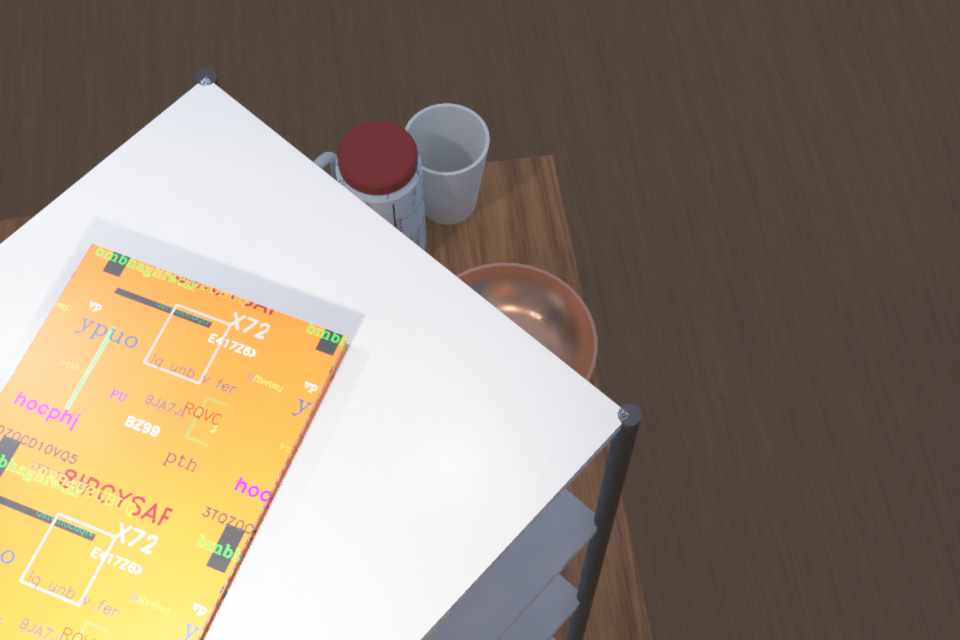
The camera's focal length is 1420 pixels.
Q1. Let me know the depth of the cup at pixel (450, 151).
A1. Around 130 centimetres

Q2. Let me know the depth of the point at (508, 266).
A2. Around 125 centimetres

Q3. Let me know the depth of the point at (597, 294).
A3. Around 232 centimetres

